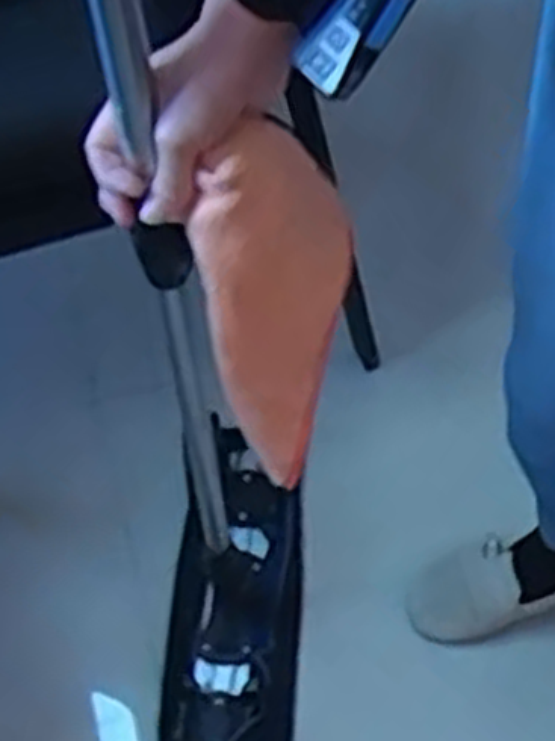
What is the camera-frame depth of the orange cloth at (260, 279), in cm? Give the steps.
Edges: (226, 138), (300, 476)
True size across the line of sight ≈ 21.9 cm
Size in pixels = √((300 − 226)² + (476 − 138)²) = 346 px
Focal length ≈ 1150 px
Depth = focal length × true size ÷ size in pixels = 1150 × 21.9 ÷ 346 = 72.8 cm
